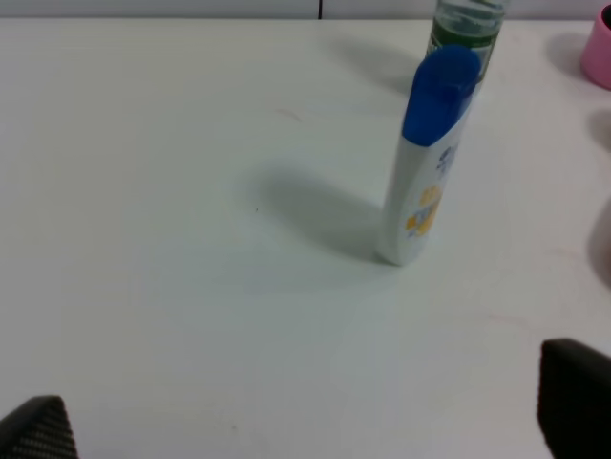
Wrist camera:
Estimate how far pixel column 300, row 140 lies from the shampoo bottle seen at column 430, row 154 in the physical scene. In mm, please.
It comes to 202mm.
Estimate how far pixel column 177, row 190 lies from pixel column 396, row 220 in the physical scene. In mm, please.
It comes to 188mm.
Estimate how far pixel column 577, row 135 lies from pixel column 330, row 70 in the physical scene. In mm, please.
It comes to 249mm.
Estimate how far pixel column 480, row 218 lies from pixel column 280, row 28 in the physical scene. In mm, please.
It comes to 325mm.
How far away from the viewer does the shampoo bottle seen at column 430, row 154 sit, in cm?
Maybe 34.9cm.
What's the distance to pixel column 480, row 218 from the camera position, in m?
Approximately 0.479m.
